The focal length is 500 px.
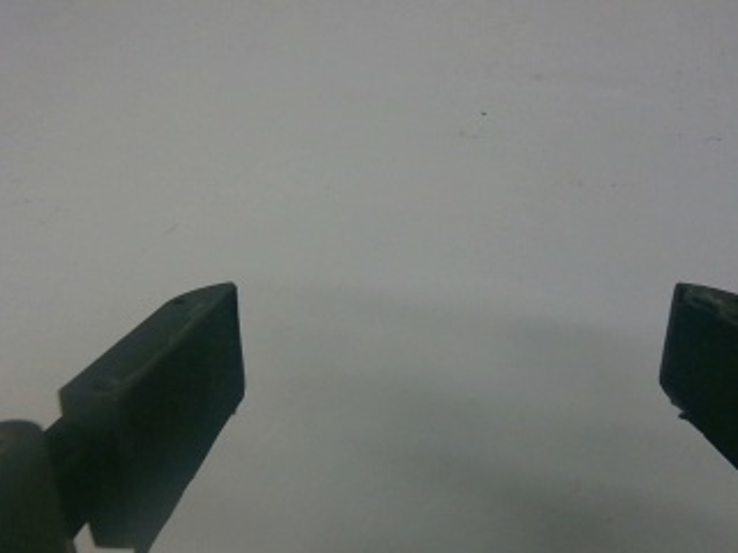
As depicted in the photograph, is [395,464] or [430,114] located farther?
[430,114]

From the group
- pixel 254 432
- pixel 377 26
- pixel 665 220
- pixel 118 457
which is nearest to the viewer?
pixel 118 457

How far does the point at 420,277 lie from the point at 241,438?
7.3 centimetres

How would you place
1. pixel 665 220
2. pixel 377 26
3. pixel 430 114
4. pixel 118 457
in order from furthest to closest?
1. pixel 377 26
2. pixel 430 114
3. pixel 665 220
4. pixel 118 457

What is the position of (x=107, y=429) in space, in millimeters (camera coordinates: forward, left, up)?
(63, 32, -19)

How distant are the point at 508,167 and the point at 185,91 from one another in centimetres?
15.8

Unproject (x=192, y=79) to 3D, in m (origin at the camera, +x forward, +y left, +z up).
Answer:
(0.249, 0.085, 0.096)

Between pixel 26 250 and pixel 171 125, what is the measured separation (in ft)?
0.256

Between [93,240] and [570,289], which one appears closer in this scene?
[570,289]

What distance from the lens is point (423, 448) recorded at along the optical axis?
133mm

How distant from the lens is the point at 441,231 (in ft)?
0.574

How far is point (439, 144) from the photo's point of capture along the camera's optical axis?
0.201 metres

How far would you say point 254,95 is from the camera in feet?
0.773

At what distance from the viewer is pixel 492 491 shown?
124 millimetres

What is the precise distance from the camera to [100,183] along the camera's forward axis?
0.698 feet

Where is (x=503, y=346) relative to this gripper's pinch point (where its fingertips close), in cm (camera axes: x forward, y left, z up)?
(3.5, -2.3, -1.5)

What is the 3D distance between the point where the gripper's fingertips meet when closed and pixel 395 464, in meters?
0.048

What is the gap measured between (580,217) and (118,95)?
0.720 feet

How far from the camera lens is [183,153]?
0.217 metres

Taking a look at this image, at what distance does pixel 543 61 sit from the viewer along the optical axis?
224mm

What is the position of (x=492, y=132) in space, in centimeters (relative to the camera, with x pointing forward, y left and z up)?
(20.1, -5.0, 5.9)

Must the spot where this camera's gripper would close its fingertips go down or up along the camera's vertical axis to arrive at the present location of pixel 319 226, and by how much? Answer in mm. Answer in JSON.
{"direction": "up", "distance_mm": 24}

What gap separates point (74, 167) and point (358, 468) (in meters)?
0.179

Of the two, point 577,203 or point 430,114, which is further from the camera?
point 430,114

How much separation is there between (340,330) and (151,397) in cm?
9.0

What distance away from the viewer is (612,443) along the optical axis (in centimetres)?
12.6

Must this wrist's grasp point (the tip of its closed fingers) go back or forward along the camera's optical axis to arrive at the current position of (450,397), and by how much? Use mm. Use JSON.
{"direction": "forward", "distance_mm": 28}
